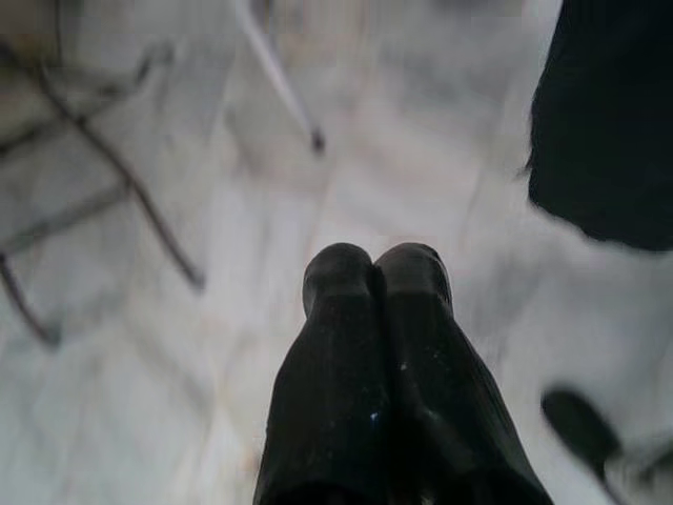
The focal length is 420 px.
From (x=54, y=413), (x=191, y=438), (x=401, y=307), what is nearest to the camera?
(x=401, y=307)

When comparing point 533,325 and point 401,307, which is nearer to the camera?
point 401,307

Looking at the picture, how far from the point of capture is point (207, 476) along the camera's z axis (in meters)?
0.753

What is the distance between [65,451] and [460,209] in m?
0.919

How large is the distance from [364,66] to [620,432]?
76.1 centimetres

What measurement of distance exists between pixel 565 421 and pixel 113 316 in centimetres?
85.7

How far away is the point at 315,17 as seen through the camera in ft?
2.931

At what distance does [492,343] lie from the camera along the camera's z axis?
646 mm

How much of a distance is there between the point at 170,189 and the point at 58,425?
1.805ft

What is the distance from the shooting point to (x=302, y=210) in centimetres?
80.9

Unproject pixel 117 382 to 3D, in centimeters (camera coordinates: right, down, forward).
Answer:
(-45.2, 26.1, 84.8)

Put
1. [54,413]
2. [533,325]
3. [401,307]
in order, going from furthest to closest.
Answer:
[54,413] > [533,325] > [401,307]

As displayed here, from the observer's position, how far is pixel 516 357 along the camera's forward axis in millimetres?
631

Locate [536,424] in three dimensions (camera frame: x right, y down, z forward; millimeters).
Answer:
(290, 247, 604)

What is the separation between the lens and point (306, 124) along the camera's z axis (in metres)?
0.802

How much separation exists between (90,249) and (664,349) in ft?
3.572

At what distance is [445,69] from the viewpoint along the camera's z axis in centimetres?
80.9

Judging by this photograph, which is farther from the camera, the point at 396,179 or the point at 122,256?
the point at 122,256

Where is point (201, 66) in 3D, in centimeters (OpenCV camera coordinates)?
(-31.4, -43.2, 95.3)

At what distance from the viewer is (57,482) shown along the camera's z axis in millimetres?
841

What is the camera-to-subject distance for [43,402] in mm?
897

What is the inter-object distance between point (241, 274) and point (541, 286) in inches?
20.88

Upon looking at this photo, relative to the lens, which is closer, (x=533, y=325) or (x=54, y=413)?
(x=533, y=325)
